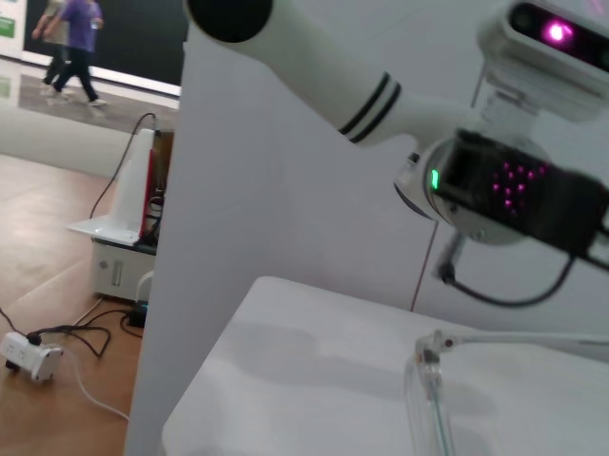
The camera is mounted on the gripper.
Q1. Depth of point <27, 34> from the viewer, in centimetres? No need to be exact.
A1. 349 centimetres

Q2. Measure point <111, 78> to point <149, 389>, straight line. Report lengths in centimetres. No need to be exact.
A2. 282 centimetres

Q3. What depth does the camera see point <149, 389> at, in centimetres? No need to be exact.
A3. 83 centimetres

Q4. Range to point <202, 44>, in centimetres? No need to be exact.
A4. 71 centimetres

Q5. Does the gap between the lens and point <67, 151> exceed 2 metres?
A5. yes

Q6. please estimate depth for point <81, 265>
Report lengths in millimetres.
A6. 1759 millimetres

